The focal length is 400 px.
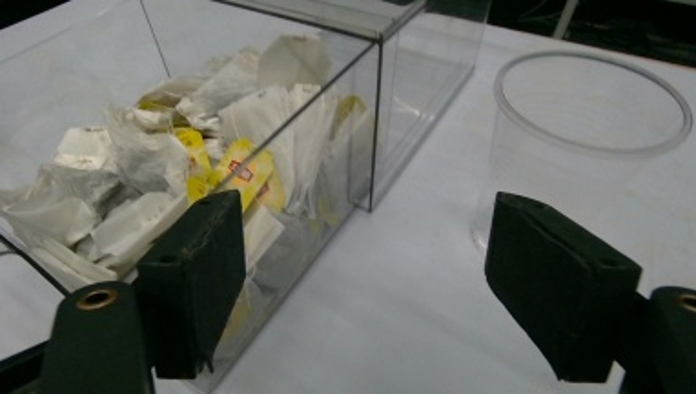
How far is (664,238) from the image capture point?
0.23 m

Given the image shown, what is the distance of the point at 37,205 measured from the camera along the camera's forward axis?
0.15 meters

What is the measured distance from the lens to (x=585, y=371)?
0.07 metres

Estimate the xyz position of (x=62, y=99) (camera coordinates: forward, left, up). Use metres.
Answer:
(0.205, 0.153, 0.052)

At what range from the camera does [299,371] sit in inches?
7.09

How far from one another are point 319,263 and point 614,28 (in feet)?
7.17

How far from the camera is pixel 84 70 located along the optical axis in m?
0.21

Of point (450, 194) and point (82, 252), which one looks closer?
point (82, 252)

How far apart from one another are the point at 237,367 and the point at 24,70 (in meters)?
0.17

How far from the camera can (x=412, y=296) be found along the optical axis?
206 mm

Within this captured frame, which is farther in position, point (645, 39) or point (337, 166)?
point (645, 39)

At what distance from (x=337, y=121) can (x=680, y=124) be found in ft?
0.44

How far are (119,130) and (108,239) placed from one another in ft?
0.21

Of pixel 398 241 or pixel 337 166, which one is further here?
pixel 398 241

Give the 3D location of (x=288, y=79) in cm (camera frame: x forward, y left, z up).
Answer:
(20.7, 3.1, 6.1)

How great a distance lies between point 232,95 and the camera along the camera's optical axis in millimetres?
215

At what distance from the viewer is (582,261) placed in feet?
0.24

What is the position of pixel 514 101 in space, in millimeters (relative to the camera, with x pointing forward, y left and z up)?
(190, -79, 45)

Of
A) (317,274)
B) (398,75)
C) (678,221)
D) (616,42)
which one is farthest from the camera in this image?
(616,42)

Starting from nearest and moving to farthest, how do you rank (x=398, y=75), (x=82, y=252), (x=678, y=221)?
(x=82, y=252) → (x=398, y=75) → (x=678, y=221)

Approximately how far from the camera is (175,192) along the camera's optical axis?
175 millimetres

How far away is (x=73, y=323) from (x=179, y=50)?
0.698ft

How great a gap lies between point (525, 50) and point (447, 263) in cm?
25.8
